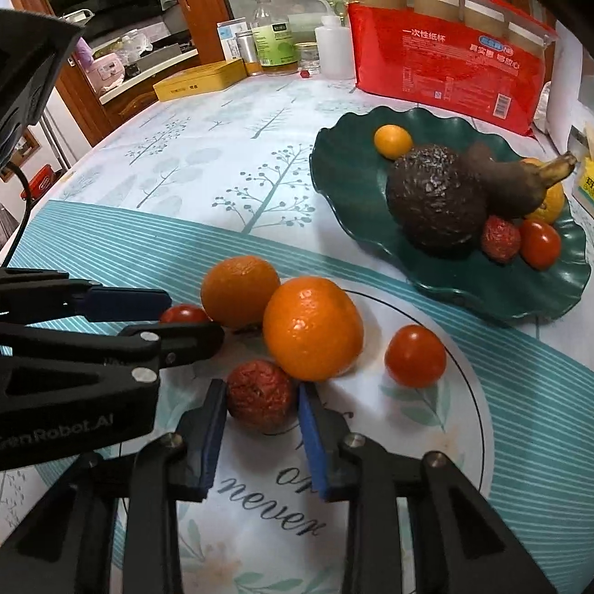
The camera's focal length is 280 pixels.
1. When pixel columns are numbered from the right, which object has the smaller column index, the avocado at (437,201) or the lychee at (261,395)?
(1) the avocado
(2) the lychee
(1) the avocado
2. Dragging the avocado at (437,201) to the right in the image: toward the centre or away from the centre?
(1) away from the centre
(2) toward the centre
(1) away from the centre
